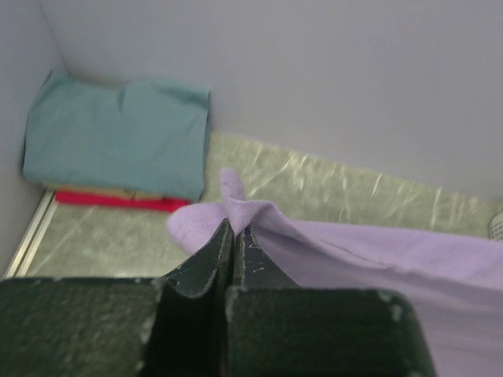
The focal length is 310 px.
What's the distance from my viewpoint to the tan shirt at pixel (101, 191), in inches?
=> 21.0 in.
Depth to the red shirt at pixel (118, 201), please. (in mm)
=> 552 mm.
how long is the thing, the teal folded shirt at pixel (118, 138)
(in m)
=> 0.309 m.
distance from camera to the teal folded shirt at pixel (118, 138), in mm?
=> 531 mm.
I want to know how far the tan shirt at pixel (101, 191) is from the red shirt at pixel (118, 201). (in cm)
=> 3.4 cm.
